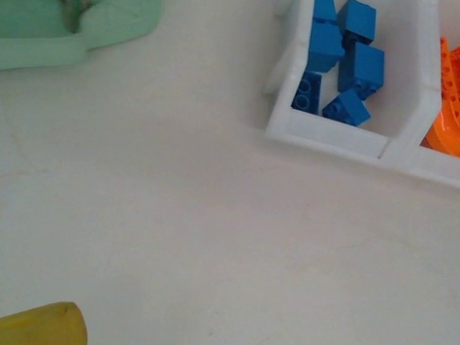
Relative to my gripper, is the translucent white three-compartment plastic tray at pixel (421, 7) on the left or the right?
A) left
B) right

B

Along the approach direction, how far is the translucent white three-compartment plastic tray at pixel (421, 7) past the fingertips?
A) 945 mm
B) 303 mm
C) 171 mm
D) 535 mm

B

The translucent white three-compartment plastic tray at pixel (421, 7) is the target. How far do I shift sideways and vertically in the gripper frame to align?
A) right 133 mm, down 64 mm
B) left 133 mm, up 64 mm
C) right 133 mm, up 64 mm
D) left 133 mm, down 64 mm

C

